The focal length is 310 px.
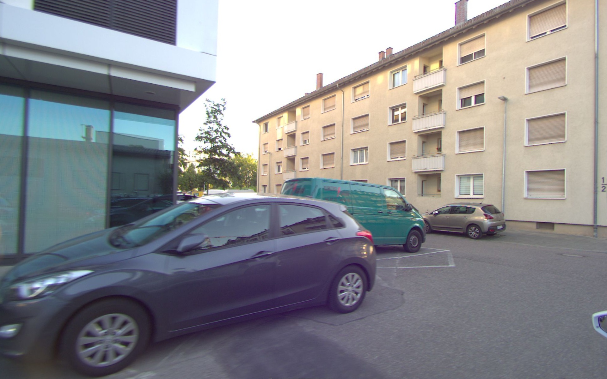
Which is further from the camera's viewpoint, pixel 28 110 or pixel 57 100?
pixel 57 100

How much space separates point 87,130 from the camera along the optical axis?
20.4ft

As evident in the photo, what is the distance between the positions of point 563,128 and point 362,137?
552 inches

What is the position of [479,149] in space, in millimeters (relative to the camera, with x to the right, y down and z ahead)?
(10718, -2485, 19221)

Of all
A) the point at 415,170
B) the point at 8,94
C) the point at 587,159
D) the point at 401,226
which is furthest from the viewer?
the point at 415,170

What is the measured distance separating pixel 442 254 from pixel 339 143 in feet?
71.4

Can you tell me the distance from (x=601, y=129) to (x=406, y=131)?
10944 mm

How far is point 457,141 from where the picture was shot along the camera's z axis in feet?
66.7

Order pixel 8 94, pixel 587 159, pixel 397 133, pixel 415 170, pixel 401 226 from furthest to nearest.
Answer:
pixel 397 133 > pixel 415 170 > pixel 587 159 > pixel 401 226 > pixel 8 94

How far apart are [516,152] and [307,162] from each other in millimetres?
20093

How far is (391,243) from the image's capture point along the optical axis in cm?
888

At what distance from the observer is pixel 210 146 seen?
74.1ft

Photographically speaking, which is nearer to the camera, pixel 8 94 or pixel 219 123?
pixel 8 94

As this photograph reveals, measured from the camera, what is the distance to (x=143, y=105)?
701cm

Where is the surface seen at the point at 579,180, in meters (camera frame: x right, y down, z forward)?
(13.23, -0.54, 15.03)

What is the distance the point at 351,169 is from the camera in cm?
2814

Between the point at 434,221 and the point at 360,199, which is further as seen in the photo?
the point at 434,221

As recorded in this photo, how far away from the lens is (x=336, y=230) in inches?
155

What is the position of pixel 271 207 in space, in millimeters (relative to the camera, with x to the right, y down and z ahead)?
(-391, 177, 3581)

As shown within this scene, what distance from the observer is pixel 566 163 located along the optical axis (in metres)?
15.5

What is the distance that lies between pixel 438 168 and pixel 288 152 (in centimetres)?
1939

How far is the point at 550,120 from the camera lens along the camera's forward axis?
1631 centimetres

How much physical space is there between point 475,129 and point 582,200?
6.73 metres
